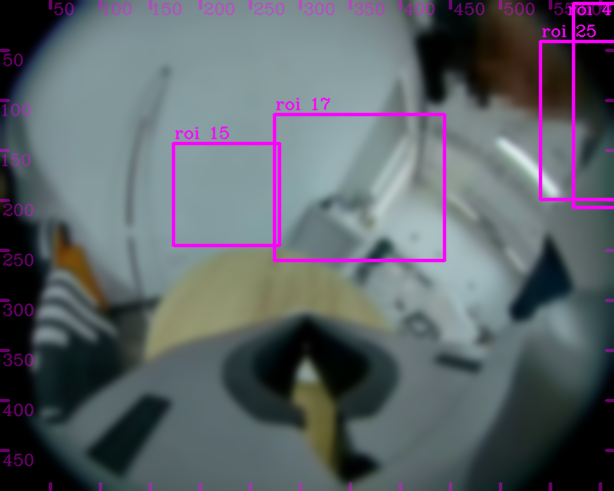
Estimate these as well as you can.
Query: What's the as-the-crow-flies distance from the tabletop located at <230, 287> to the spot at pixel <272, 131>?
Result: 0.642 m
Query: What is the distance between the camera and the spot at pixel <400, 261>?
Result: 4.345 m
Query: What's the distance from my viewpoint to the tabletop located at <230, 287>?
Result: 0.291 m
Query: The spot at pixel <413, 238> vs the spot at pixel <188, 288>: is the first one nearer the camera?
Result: no
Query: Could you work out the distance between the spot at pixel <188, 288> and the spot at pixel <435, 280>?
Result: 5.663 m
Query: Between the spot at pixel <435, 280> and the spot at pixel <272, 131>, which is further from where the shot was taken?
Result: the spot at pixel <435, 280>
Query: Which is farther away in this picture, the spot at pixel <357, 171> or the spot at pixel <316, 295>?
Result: the spot at pixel <357, 171>
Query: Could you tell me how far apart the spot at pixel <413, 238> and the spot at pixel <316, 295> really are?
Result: 5.020 m
